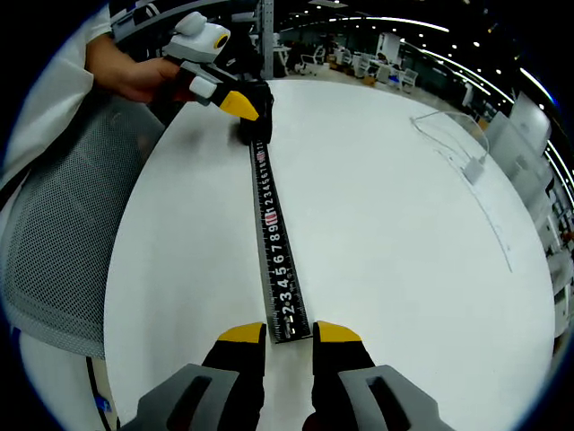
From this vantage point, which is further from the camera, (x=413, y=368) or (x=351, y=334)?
(x=413, y=368)

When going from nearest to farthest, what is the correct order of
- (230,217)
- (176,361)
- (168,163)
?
(176,361) < (230,217) < (168,163)

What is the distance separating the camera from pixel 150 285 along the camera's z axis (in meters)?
0.136

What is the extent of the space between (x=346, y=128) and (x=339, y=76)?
3.893m

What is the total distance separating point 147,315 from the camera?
12.1 cm

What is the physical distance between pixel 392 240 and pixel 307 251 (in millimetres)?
91

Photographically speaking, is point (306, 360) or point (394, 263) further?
point (394, 263)

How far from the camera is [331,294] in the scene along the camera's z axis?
0.145 m

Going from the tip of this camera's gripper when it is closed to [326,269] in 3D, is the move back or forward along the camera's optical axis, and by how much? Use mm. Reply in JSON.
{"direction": "forward", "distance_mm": 31}

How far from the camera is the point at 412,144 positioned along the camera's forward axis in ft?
0.945

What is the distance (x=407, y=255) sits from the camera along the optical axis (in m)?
0.166

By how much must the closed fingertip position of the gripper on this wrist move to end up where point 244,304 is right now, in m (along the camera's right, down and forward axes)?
(-0.039, -0.002, 0.012)

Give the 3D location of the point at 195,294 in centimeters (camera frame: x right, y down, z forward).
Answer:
(-7.8, 5.6, 13.7)

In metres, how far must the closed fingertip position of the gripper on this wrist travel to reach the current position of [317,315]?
0.022

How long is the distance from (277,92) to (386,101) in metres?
0.317

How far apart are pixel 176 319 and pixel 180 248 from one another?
0.218ft

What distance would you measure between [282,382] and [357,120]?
1.316 feet

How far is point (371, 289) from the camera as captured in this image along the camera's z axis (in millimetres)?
148

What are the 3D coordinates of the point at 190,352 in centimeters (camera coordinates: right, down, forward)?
(-7.8, 9.9, 11.2)

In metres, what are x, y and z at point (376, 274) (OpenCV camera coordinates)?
(0.078, 0.042, 0.155)

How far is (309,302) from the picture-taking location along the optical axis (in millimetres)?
141

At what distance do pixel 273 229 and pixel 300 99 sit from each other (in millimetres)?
336

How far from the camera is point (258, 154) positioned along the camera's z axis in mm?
222

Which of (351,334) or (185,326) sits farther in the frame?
(185,326)

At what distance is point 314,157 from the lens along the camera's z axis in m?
0.232

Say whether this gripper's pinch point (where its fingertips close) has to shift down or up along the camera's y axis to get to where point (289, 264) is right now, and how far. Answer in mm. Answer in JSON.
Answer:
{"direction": "up", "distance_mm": 34}

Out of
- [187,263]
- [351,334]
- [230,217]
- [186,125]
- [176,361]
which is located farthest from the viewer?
[186,125]
